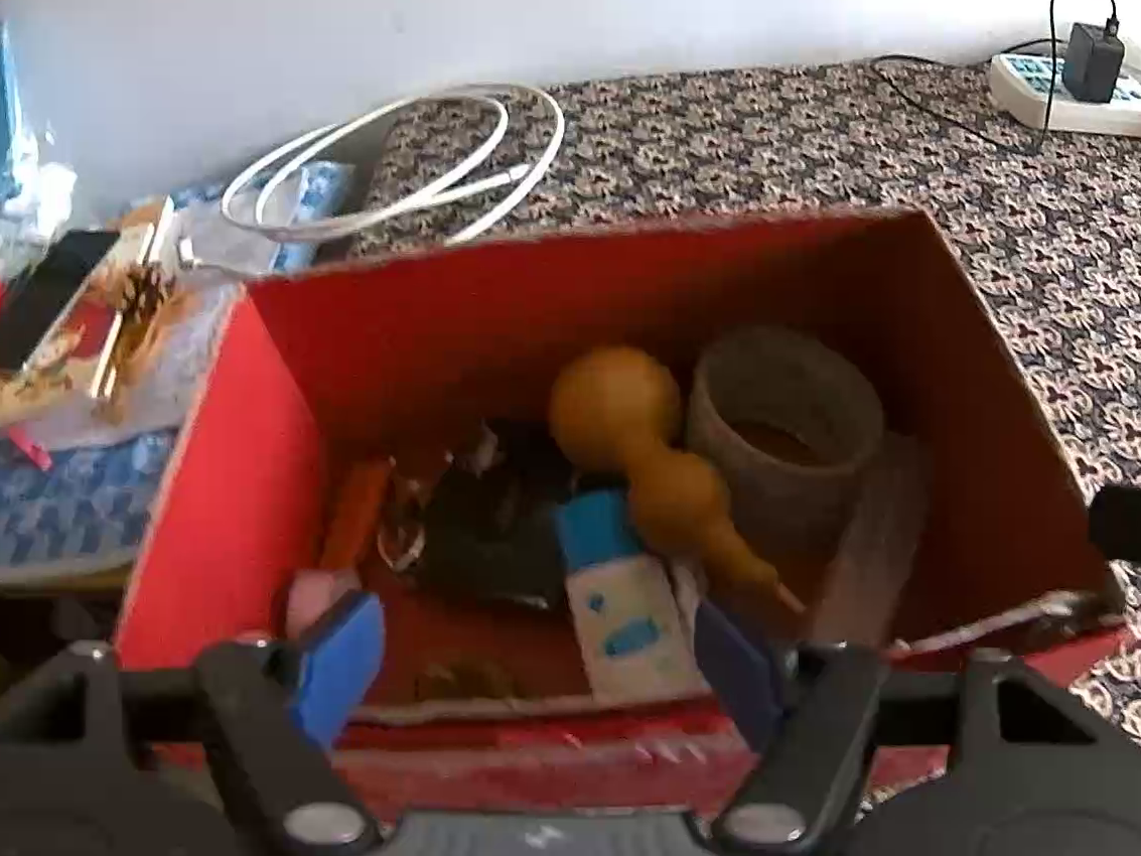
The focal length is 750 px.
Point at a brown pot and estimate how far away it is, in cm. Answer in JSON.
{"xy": [788, 419], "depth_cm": 34.6}
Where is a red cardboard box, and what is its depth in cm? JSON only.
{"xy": [244, 459], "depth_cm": 28.1}
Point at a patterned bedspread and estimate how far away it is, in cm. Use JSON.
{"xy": [1130, 278], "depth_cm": 39.6}
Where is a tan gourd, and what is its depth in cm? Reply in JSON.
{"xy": [642, 439], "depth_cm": 29.5}
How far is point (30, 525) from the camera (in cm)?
41.0
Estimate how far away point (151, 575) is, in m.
0.207
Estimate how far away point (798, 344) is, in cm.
31.5
